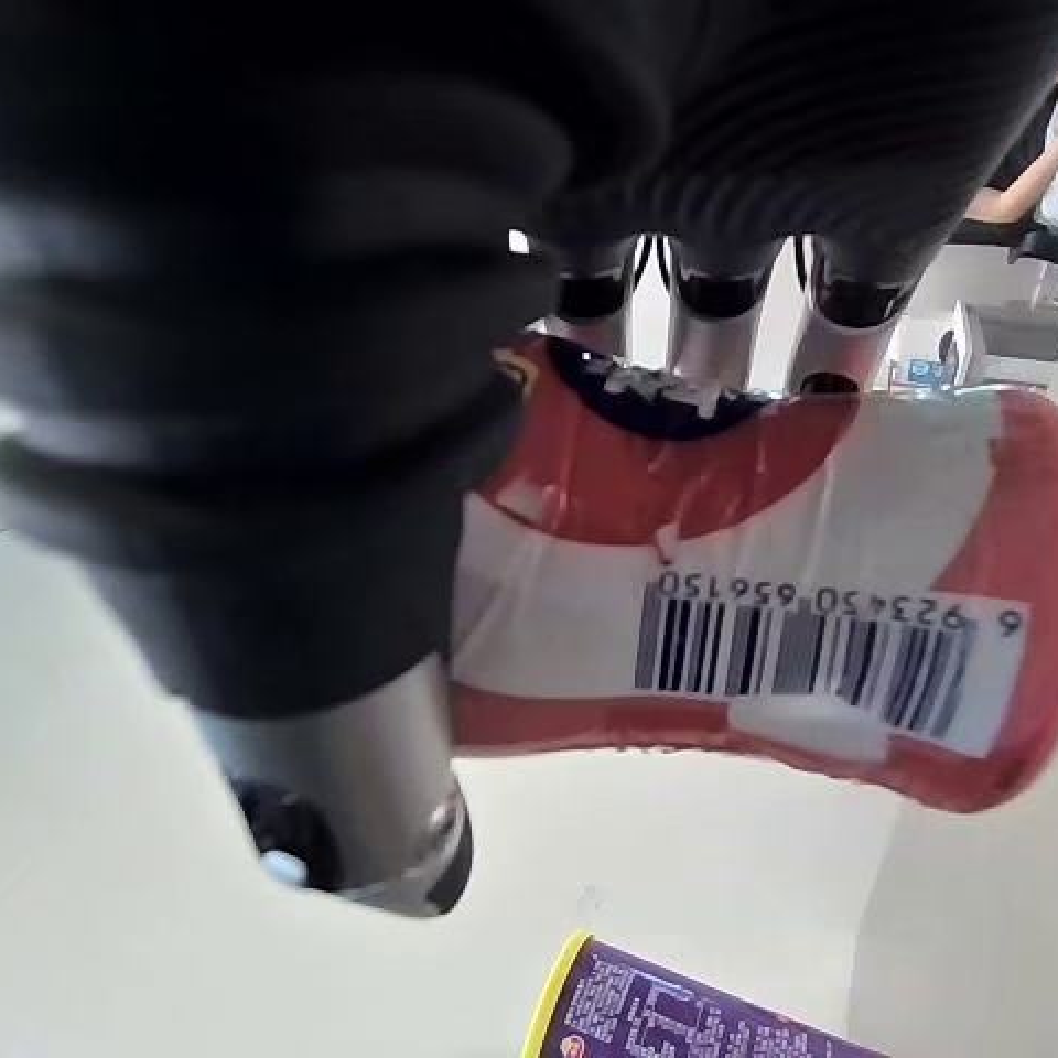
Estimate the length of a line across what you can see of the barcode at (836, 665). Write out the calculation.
Actual span: about 4.2 cm
Opposite edges: (639, 639), (961, 682)
Apparent span = sqrt((961 - 639)^2 + (682 - 639)^2) = 325 px
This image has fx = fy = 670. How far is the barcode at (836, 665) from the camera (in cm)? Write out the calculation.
Depth = focal length * actual span / apparent span = 670 * 4.2 / 325 = 8.7 cm
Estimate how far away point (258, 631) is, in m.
0.063
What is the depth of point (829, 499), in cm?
8.9
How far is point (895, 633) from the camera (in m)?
0.087
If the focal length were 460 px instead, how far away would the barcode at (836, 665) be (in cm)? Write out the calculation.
Depth = focal length * actual span / apparent span = 460 * 4.2 / 325 = 5.9 cm
